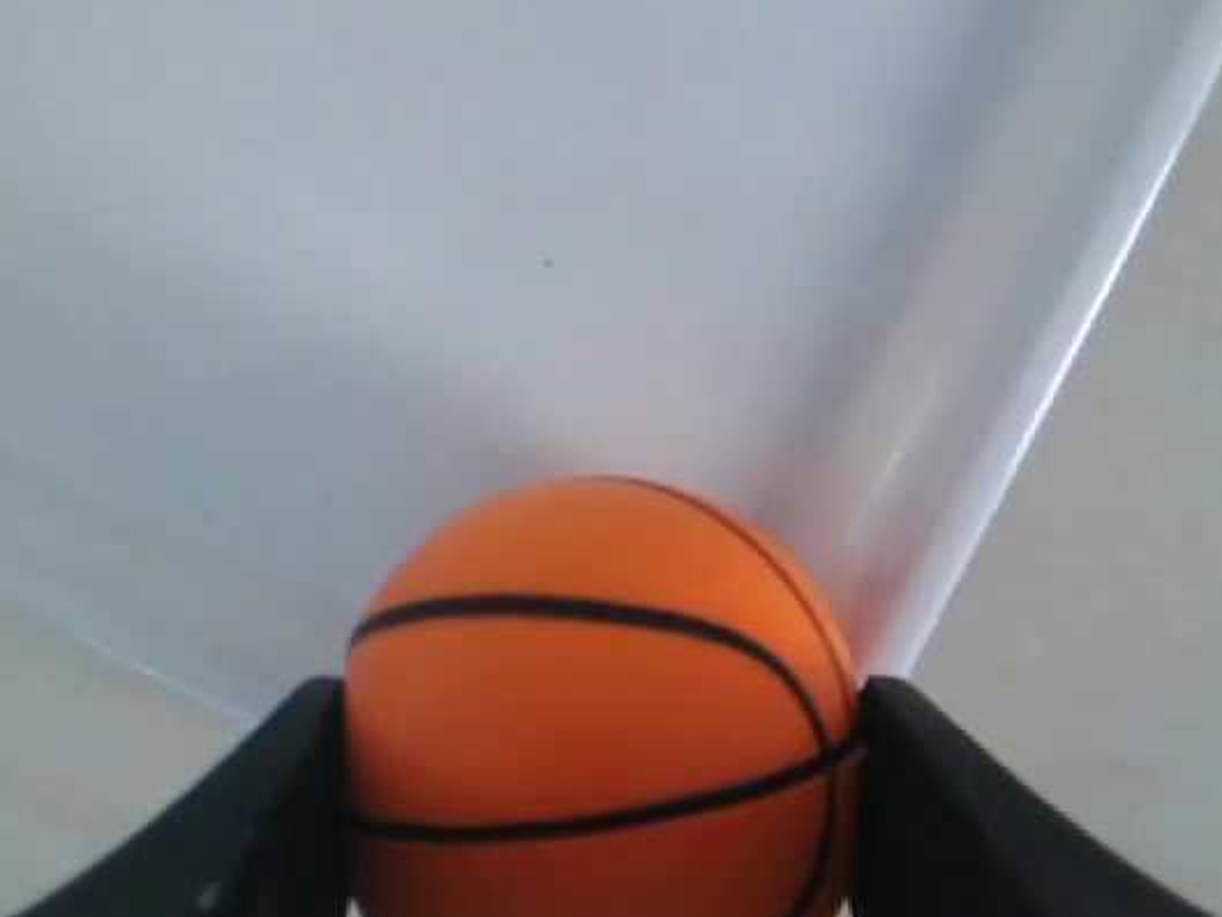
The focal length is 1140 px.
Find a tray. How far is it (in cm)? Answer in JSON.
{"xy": [446, 234], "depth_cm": 15.2}
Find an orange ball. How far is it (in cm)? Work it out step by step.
Position in the image: (597, 763)
Edges: (349, 766), (855, 766)
Apparent size = 855 − 349 = 506 px
Real size ≈ 4.8 cm
Depth = focal length × real size ÷ apparent size = 1140 × 4.8 ÷ 506 = 10.8 cm
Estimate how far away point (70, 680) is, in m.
0.176
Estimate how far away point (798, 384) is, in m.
0.145
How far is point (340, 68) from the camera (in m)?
0.151
